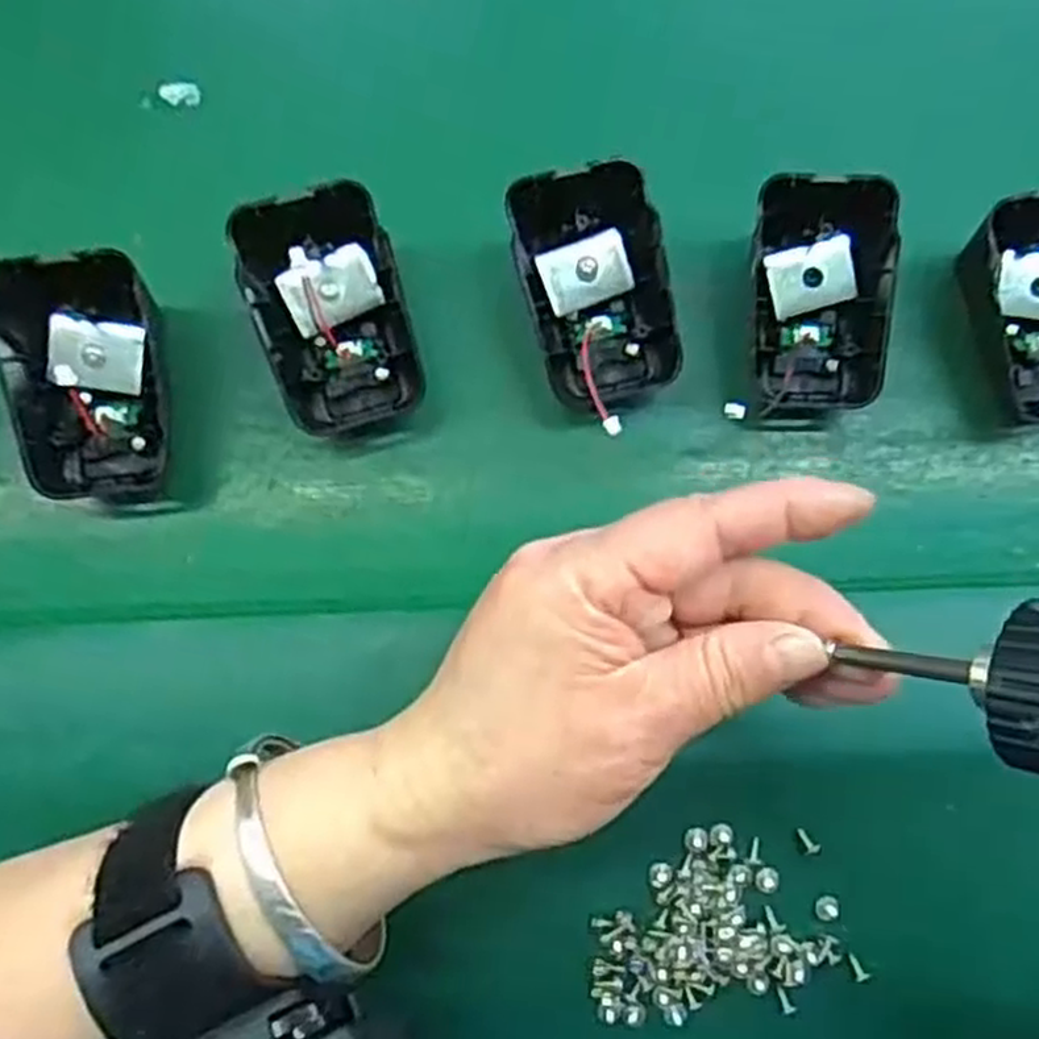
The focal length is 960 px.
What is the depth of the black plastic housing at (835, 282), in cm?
30.7
